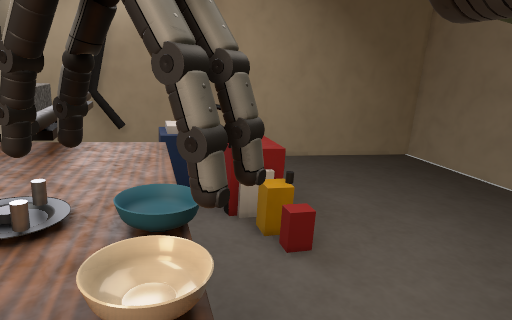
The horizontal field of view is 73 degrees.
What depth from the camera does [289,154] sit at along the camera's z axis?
16.132 ft

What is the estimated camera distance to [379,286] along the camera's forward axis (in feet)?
6.393

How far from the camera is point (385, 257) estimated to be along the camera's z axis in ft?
7.452

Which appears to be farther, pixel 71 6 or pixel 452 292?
pixel 71 6

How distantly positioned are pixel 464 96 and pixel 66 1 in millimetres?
4896

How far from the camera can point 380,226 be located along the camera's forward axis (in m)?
2.747

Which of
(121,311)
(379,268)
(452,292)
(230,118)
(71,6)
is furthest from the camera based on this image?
(71,6)

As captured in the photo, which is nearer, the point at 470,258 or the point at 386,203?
the point at 470,258

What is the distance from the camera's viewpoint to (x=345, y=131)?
509.4cm

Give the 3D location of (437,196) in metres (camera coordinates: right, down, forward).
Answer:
(1.870, 0.376, 3.567)

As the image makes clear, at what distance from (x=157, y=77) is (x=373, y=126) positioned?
5.408 meters

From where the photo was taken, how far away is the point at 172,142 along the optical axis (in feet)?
9.810

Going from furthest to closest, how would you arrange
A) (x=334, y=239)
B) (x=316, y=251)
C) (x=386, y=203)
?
1. (x=386, y=203)
2. (x=334, y=239)
3. (x=316, y=251)

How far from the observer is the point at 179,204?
66.7 centimetres

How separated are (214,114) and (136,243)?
36.7 centimetres

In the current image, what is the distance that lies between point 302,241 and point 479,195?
2.527 meters

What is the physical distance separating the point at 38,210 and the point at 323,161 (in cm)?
429.6

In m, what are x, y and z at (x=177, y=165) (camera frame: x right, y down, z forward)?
(-0.693, 0.049, 3.055)

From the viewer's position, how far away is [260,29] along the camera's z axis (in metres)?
4.351

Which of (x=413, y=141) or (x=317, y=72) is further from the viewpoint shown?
(x=413, y=141)

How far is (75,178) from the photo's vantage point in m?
0.831

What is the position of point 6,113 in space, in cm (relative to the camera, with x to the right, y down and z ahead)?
(-14.6, -2.7, 20.2)

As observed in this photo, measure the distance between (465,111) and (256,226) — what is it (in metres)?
3.531
